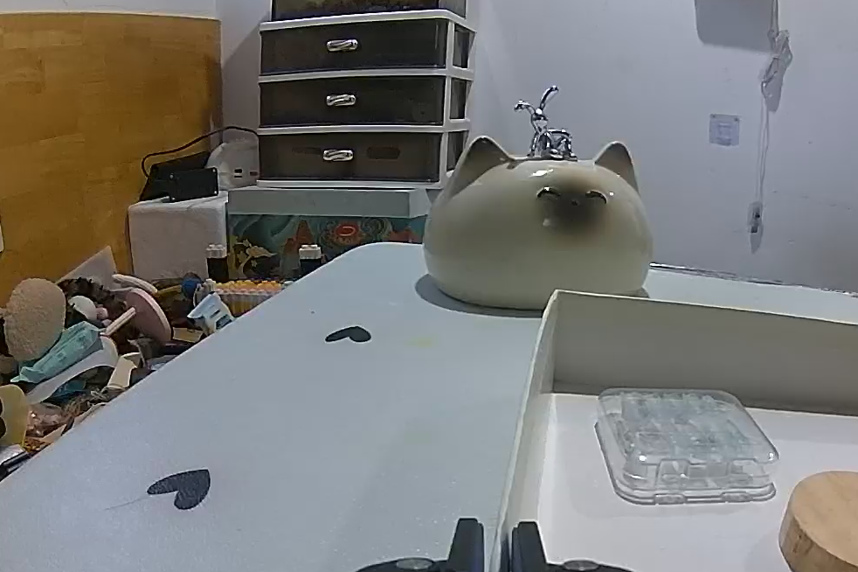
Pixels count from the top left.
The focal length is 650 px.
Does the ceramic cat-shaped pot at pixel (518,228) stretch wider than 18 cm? no
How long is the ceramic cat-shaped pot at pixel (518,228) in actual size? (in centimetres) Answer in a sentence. In real life, the ceramic cat-shaped pot at pixel (518,228) is about 16.6 cm long.
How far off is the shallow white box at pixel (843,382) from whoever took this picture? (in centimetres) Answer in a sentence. The z-distance from the camera to the shallow white box at pixel (843,382) is 33.5 cm.
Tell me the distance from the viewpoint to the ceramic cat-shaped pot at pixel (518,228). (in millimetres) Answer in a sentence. The ceramic cat-shaped pot at pixel (518,228) is at a depth of 444 mm.
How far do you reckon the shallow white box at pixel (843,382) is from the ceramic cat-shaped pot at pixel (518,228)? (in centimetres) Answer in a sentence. The shallow white box at pixel (843,382) and the ceramic cat-shaped pot at pixel (518,228) are 23.8 cm apart.
